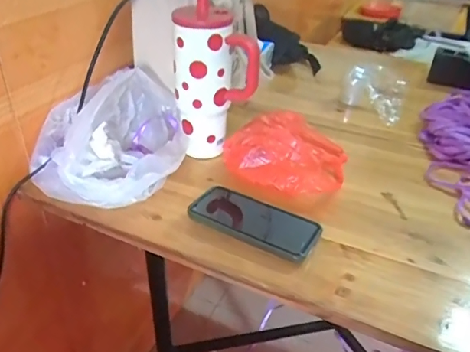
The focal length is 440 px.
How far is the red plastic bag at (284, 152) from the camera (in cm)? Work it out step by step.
Edge pixels: (224, 143), (343, 179)
Real size ≈ 19.1 cm
Apparent size = √((343 − 224)² + (179 − 143)²) = 124 px
Depth = focal length × real size / apparent size = 440 × 19.1 / 124 = 67.8 cm
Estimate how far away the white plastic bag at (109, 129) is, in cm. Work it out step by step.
Edge pixels: (35, 145), (187, 145)
Real size ≈ 22.4 cm
Apparent size = 187 − 35 = 152 px
Depth = focal length × real size / apparent size = 440 × 22.4 / 152 = 64.8 cm
